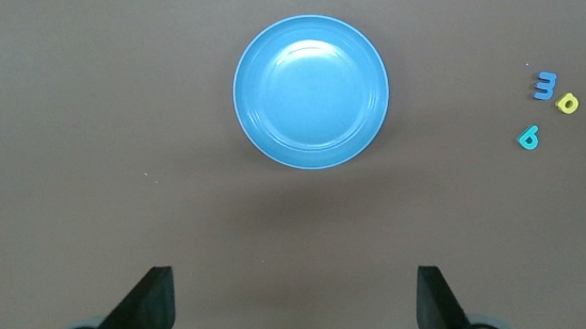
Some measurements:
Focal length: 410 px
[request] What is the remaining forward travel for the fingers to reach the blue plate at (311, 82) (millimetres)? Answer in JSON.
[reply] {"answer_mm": 387}
